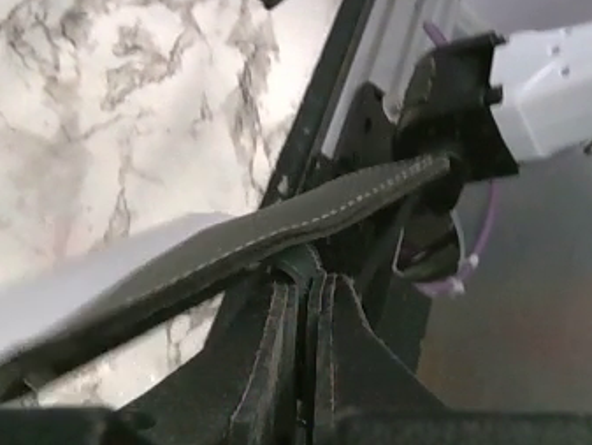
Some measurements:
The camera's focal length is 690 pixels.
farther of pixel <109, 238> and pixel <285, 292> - Pixel <109, 238>.
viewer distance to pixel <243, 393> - 8.6 centimeters.
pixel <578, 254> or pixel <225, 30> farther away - Pixel <578, 254>.
